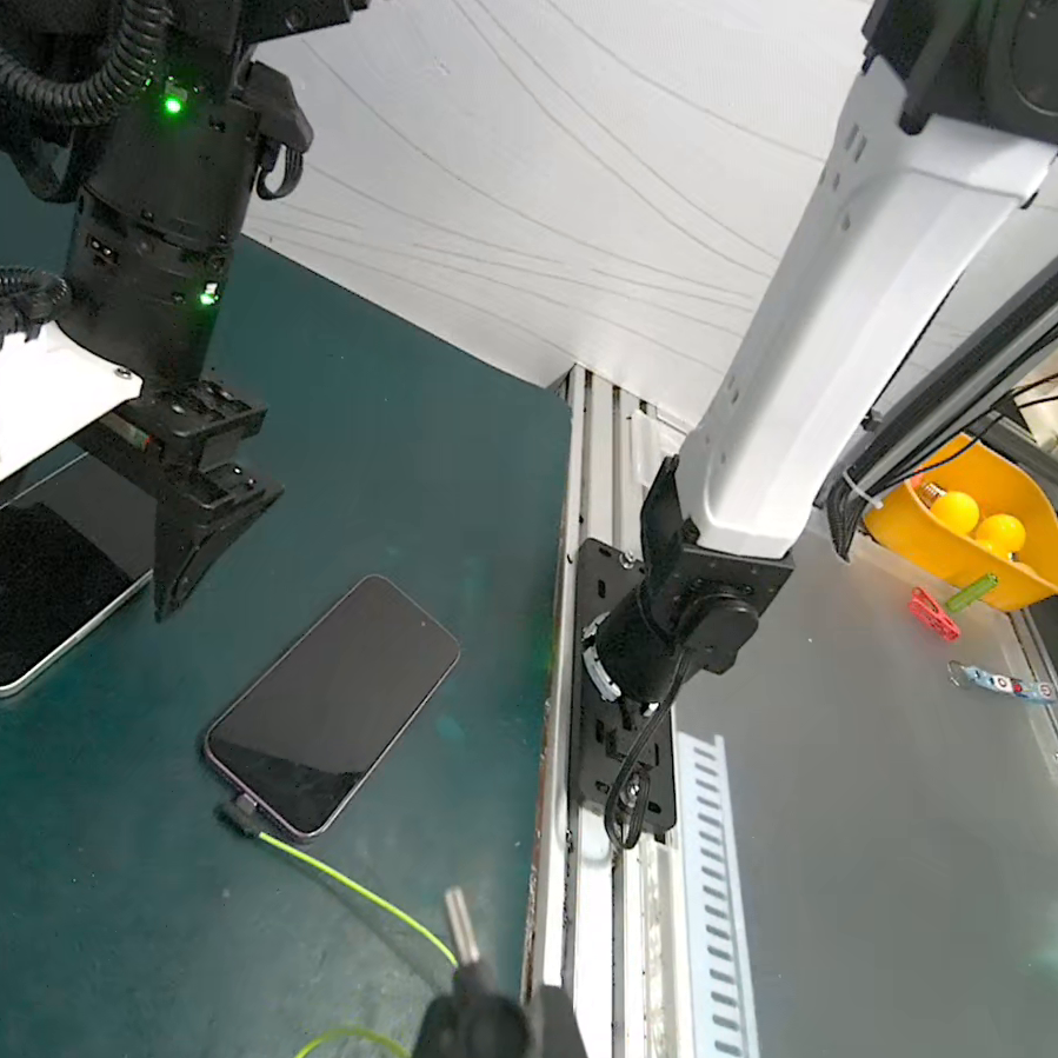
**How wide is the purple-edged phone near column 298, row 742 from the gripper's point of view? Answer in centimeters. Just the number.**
7.2

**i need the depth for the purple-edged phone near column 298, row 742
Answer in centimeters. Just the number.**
39.0

